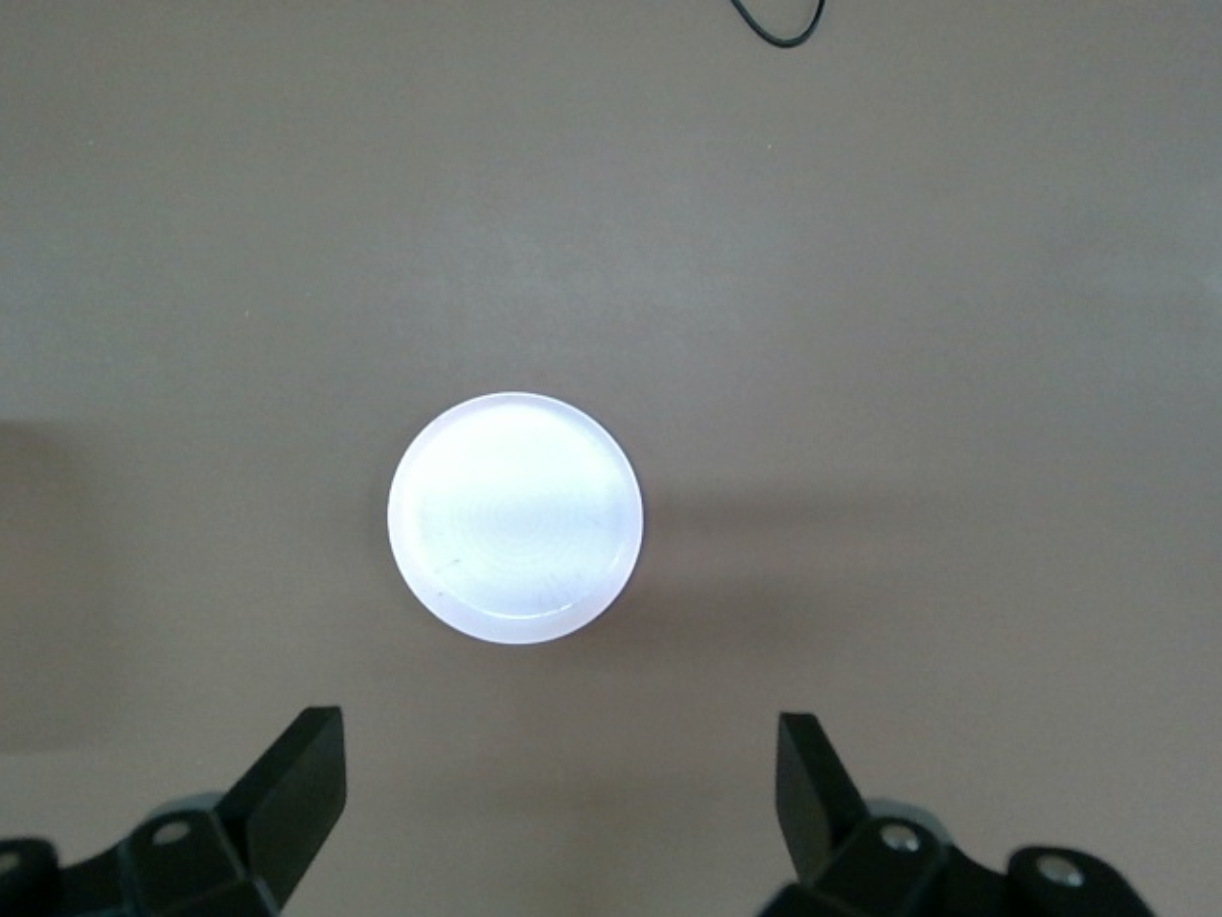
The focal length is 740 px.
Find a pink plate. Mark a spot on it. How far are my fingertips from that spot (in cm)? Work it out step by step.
Where the fingertips would meet: at (567, 730), depth ≈ 16.4 cm
Pink plate: at (518, 514), depth ≈ 54.9 cm
Ahead = object depth − fingertip depth = 54.9 − 16.4 = 38.5 cm
Right of the fingertips ≈ -6.2 cm
Down from the fingertips ≈ -2.0 cm
Distance = √(ahead² + right² + down²) = √(38.5² + (-6.2)² + (-2.0)²) = 39.0 cm
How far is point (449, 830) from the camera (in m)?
0.58
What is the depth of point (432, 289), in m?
0.54
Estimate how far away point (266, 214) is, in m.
0.53
